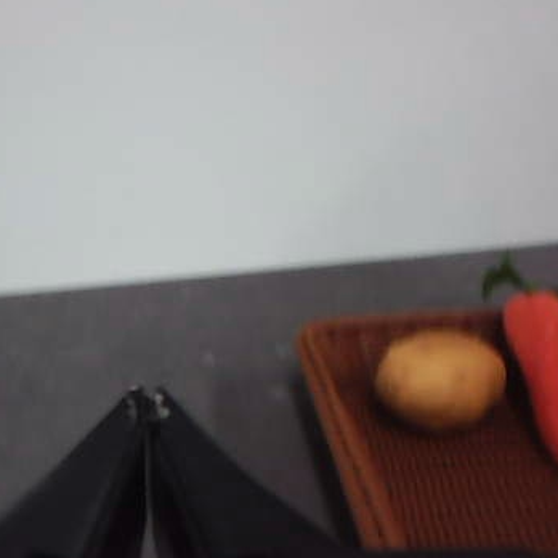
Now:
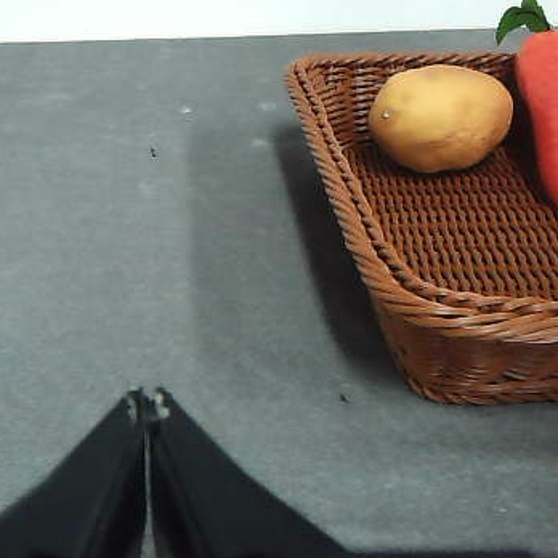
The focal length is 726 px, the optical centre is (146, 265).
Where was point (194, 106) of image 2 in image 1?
[216, 354]
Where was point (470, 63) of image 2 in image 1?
[461, 323]
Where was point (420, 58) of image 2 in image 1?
[416, 317]
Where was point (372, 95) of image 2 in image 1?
[376, 359]
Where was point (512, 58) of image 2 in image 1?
[499, 317]
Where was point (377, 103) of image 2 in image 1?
[380, 372]
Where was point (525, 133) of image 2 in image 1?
[520, 389]
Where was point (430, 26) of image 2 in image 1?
[427, 253]
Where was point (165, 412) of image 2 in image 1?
on the gripper
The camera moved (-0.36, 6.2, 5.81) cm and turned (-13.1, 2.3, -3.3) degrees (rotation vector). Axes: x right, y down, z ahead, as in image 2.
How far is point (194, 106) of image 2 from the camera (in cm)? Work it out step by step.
In image 1: (216, 354)
Lens distortion: small
Without the rotation = (216, 354) rotated by (13.1, -2.3, 3.3) degrees = (186, 190)
Parallax in y = 190 − 106 = 84 px
Pixels from centre = 190 − 265 = -75 px
Depth = (focal length × move down − pixels from centre × move ahead) / parallax = (726 × 6.2 − (-75) × 5.81) / 84 = (4501.2 − (-435.75)) / 84 = 4936.95 / 84 = 58.8 cm
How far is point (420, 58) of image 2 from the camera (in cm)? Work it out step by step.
In image 1: (416, 317)
Lens distortion: small
Without the rotation = (416, 317) rotated by (13.1, -2.3, 3.3) degrees = (386, 165)
Parallax in y = 165 − 58 = 107 px
Pixels from centre = 165 − 265 = -100 px
Depth = (focal length × move down − pixels from centre × move ahead) / parallax = (726 × 6.2 − (-100) × 5.81) / 107 = (4501.2 − (-581)) / 107 = 5082.2 / 107 = 47.5 cm
